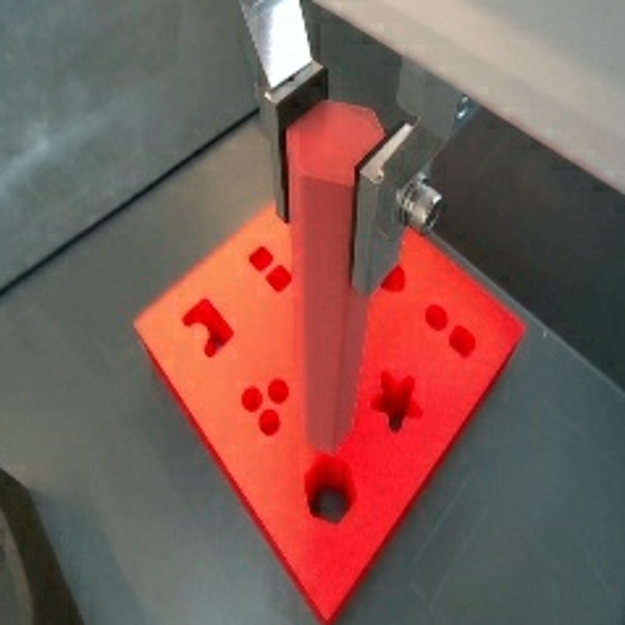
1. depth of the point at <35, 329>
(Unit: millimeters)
393
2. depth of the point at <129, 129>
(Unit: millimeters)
470
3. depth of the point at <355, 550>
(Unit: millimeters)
256
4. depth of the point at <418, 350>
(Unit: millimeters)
321
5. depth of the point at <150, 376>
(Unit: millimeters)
369
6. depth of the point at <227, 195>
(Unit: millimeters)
476
